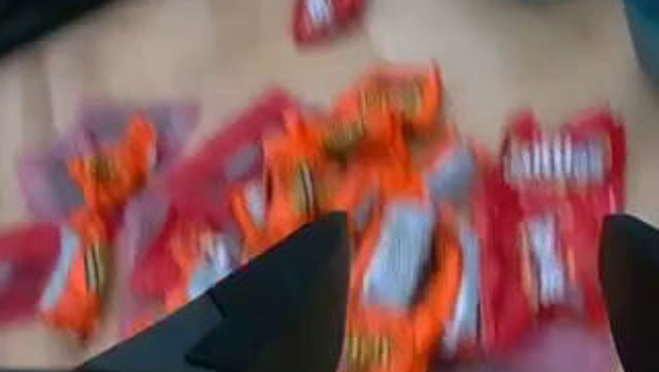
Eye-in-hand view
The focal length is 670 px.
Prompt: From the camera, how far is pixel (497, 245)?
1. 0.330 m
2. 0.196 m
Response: 1

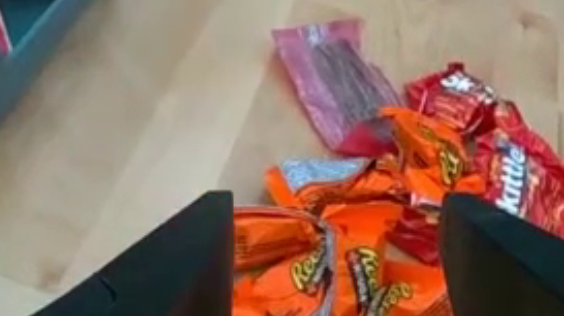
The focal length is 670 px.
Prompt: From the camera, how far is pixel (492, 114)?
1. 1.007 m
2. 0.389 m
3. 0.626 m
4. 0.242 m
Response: 2

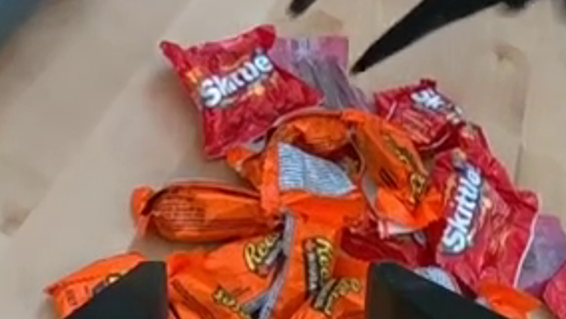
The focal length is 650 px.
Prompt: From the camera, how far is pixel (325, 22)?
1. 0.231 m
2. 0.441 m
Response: 2

